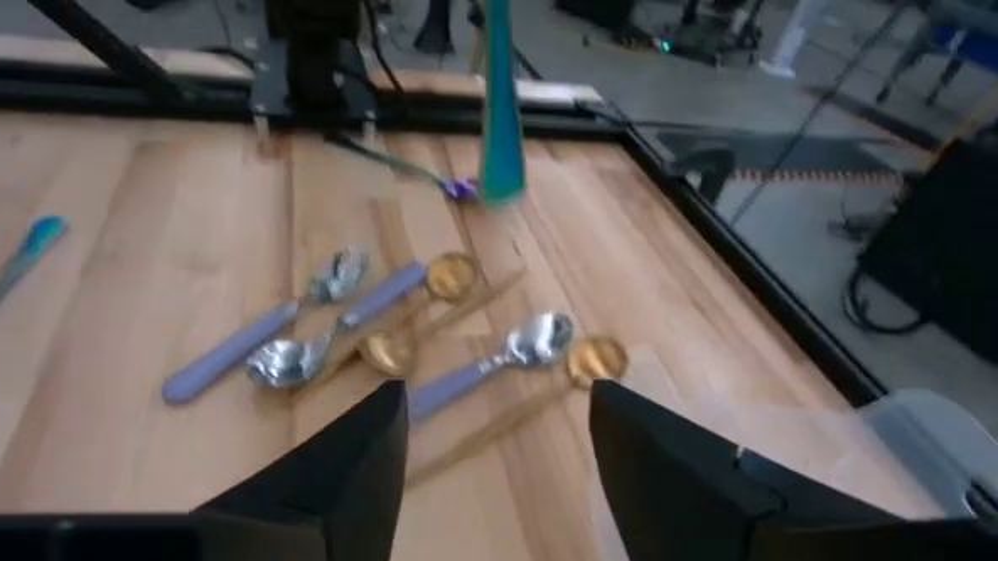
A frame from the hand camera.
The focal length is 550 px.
Spatially speaking, is the silver spoon @ [336, 280] on the right-hand side of the gripper? Answer in JSON.
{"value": false}
one word, left or right: which side of the iridescent spoon @ [41, 238] is the silver spoon @ [336, 280] on in the picture? Answer in JSON.
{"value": "right"}
